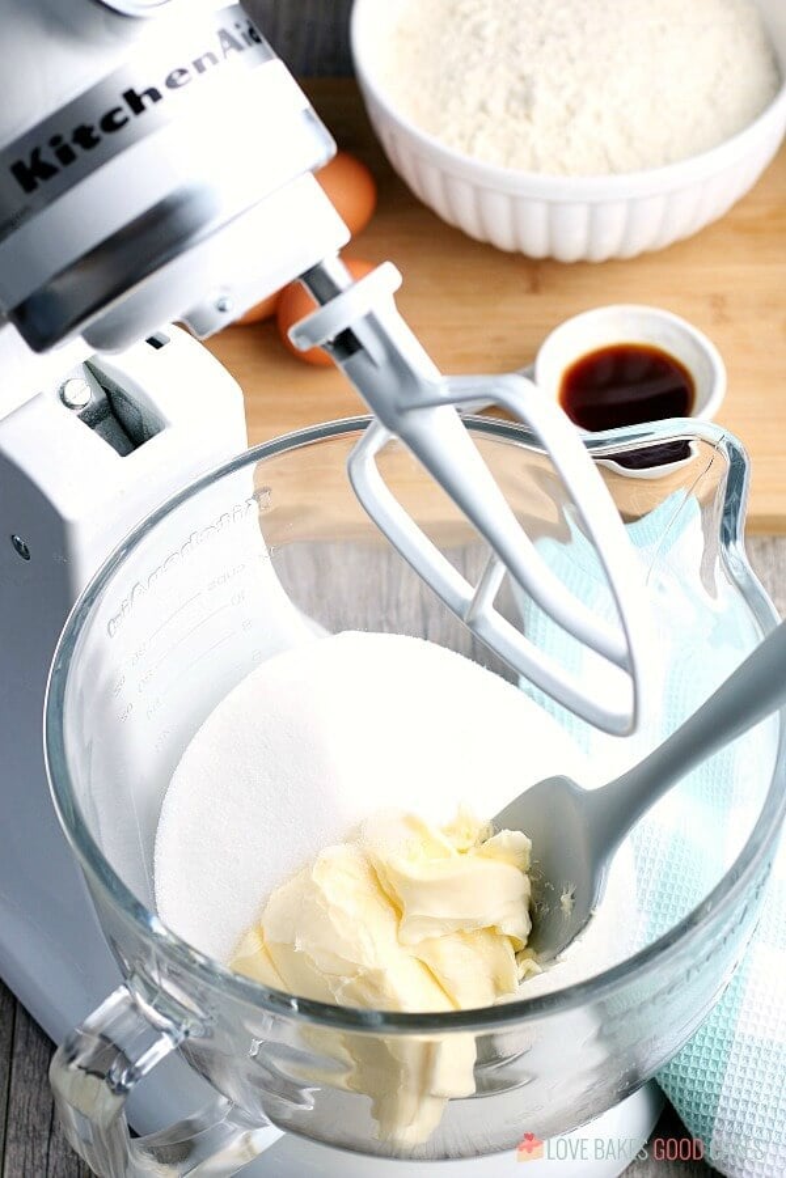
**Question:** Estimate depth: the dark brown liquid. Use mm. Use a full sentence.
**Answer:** The camera's distance to the dark brown liquid comes out to 1131 millimeters.

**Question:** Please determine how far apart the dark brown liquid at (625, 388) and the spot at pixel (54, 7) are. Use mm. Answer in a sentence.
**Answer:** A string stretched from the dark brown liquid at (625, 388) to the spot at pixel (54, 7) would measure 569 millimeters.

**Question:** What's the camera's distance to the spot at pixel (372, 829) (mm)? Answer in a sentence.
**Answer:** As far as I can tell, the spot at pixel (372, 829) is 801 millimeters from the camera.

